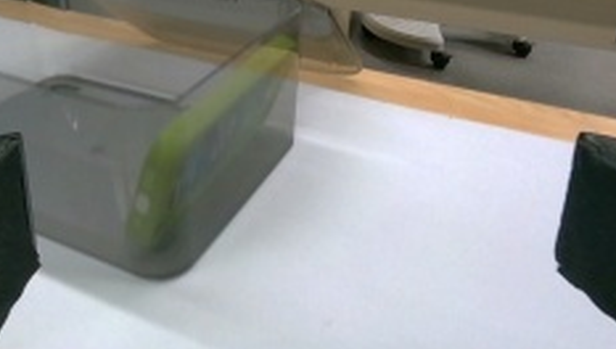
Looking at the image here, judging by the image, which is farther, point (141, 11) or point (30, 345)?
point (141, 11)

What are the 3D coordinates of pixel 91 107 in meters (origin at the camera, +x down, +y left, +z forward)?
(-0.029, 0.092, 0.235)

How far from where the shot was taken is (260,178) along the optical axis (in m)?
0.35

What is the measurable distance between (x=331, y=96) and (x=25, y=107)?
0.25 m

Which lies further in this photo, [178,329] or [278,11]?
[278,11]

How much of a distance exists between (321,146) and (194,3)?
133 millimetres

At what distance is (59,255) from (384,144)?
0.725 ft

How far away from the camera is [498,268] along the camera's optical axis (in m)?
0.31

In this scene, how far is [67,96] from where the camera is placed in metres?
0.24

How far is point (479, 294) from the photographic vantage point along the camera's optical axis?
29.3 cm

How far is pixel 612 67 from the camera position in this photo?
2079mm

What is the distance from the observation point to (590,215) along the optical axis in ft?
0.30

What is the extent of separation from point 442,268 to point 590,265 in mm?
218

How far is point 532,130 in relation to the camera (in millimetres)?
470

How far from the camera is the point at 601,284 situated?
0.301 ft

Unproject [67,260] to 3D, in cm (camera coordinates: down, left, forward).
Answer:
(4.4, 12.4, 29.0)

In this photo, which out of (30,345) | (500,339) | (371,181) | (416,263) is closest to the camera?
(30,345)
